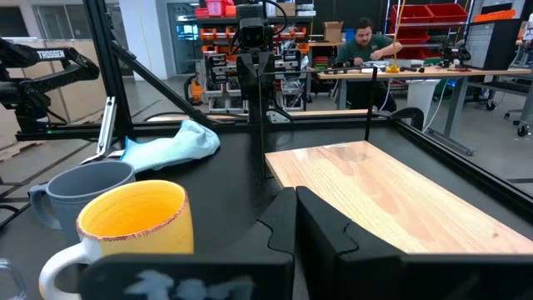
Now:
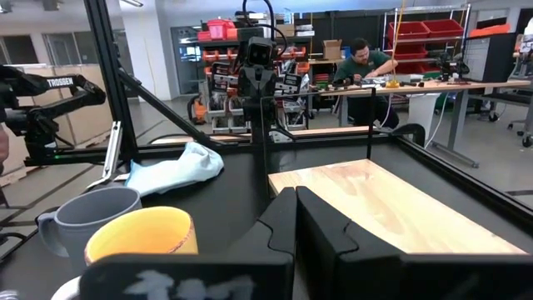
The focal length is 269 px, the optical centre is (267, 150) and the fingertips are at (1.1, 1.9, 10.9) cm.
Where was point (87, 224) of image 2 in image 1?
[79, 196]
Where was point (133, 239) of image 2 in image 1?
[125, 212]
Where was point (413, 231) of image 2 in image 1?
[410, 212]
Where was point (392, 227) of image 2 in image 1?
[389, 208]
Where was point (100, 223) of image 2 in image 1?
[92, 196]
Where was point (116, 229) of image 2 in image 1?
[107, 202]
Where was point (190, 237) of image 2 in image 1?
[184, 211]
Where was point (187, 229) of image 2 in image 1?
[182, 202]
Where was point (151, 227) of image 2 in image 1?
[144, 200]
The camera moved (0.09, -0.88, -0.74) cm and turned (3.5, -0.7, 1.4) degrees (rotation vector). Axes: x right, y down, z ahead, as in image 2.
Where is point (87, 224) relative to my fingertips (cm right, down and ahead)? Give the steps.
In image 1: (79, 196)
Lens distortion: small
Corrected for the turn = (79, 196) rotated by (-3.5, 0.7, -1.4) degrees = (83, 217)
Disparity in y = 217 - 224 = -7 px, too small to triangulate
Depth ≈ 27.4 cm
Right of the camera ≈ -18.6 cm
Down from the camera ≈ 7.7 cm
From the fingertips = (right, down, depth) - fingertips = (-18.6, 7.7, 27.4) - (1.1, 1.9, 10.9) = (-19.7, 5.8, 16.5) cm
Between the fingers? no
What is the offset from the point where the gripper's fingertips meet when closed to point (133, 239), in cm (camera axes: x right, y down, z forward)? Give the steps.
In image 1: (125, 212)
Lens distortion: small
Corrected for the turn = (125, 212) rotated by (-3.5, 0.7, -1.4) degrees = (129, 233)
Disparity in y = 233 - 239 = -6 px, too small to triangulate
Depth ≈ 25.7 cm
Right of the camera ≈ -13.0 cm
Down from the camera ≈ 8.6 cm
From the fingertips = (right, down, depth) - fingertips = (-13.0, 8.6, 25.7) - (1.1, 1.9, 10.9) = (-14.1, 6.7, 14.8) cm
Between the fingers? no
